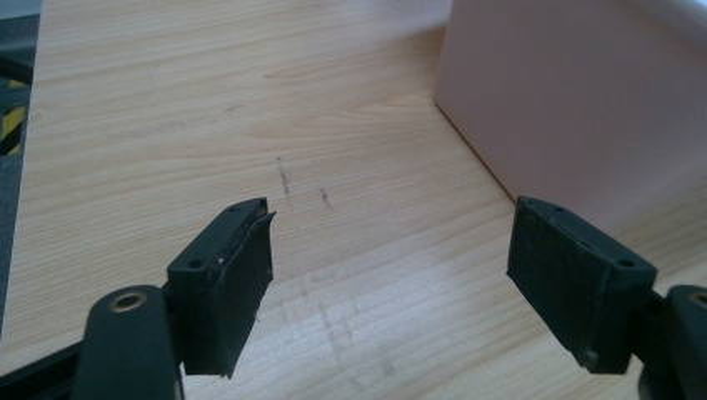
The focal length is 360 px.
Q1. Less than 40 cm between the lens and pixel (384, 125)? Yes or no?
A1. yes

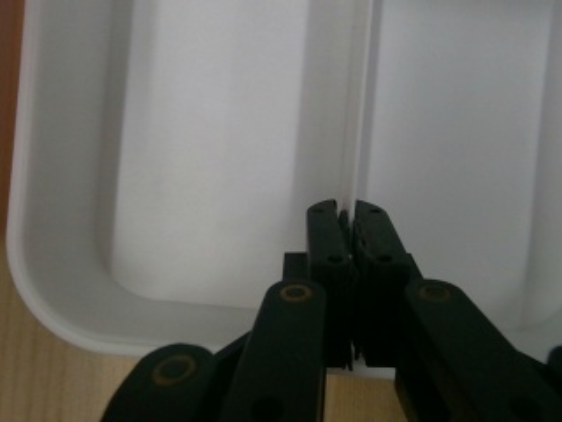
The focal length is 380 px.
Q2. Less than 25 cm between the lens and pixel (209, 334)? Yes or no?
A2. yes

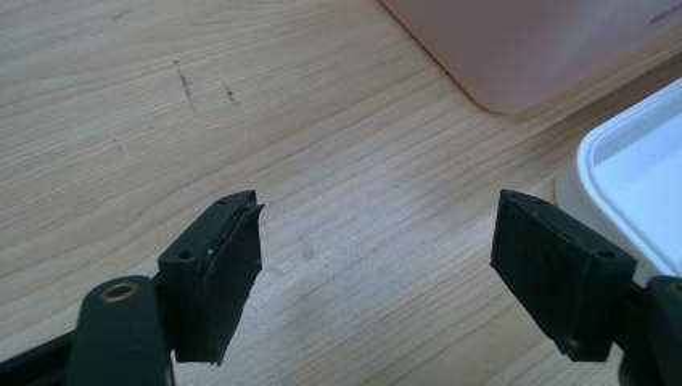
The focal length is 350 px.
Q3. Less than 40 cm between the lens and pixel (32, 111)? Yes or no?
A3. yes

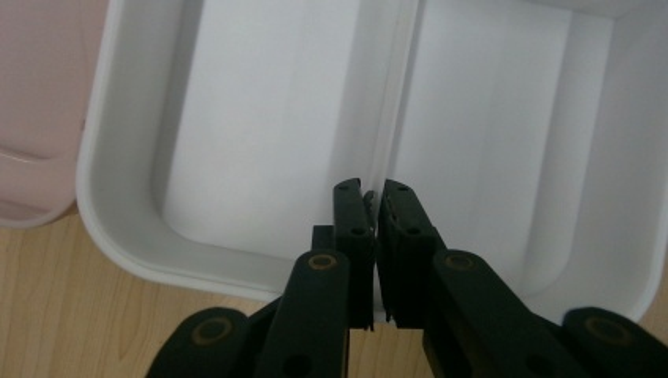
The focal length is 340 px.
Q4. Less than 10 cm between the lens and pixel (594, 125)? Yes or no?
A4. no

